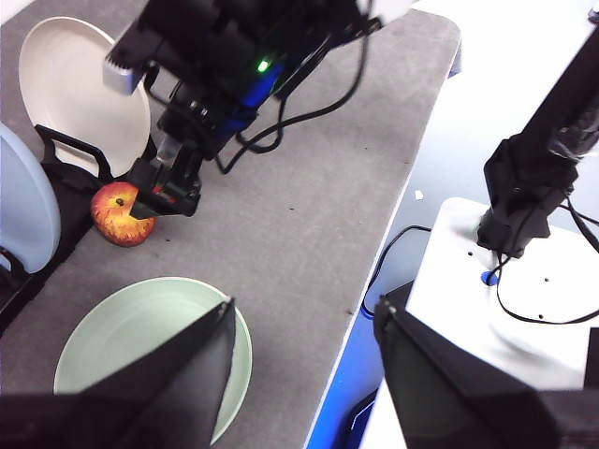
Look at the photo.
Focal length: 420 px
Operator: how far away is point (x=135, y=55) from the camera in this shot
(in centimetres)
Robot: About 28.2 centimetres
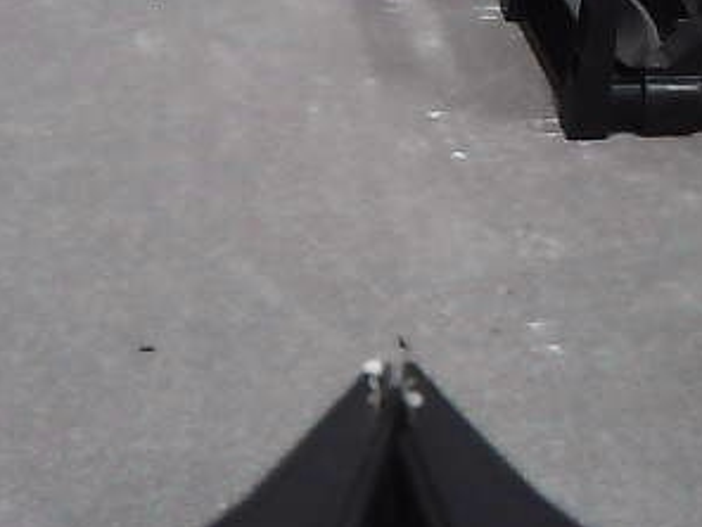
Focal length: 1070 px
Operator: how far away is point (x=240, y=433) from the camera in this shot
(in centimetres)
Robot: About 28.6 centimetres
